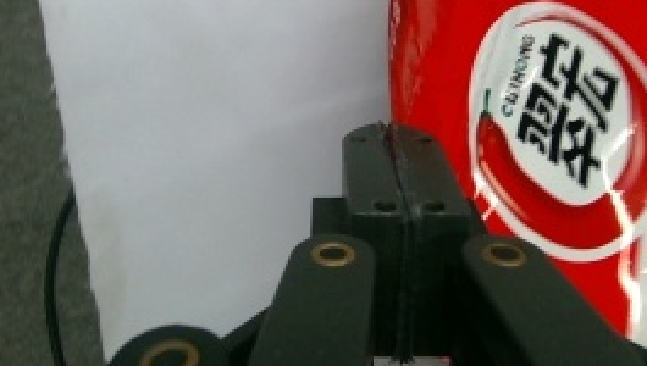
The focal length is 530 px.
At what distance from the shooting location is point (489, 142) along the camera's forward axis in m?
0.146

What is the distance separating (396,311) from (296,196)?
0.065 metres

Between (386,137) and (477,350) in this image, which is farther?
(386,137)

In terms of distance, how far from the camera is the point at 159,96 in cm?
15.6

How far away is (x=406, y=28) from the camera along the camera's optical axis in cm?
14.7

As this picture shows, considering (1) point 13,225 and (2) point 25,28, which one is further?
(2) point 25,28

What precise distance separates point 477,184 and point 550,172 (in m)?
0.028

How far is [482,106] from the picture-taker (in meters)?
0.152

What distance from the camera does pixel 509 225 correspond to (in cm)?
13.1

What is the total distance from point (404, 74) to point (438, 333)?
0.252 ft

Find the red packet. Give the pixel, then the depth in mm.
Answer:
(594, 113), 154 mm

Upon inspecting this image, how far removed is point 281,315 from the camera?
0.209ft

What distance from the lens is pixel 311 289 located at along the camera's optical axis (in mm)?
68

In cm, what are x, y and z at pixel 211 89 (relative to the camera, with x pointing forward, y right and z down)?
(15.8, -3.4, -2.8)

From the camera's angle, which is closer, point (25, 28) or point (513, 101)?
point (513, 101)

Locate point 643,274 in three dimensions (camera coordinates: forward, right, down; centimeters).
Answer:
(13.3, 8.0, 2.3)

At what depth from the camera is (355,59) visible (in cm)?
16.5

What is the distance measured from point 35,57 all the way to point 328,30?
0.905 metres
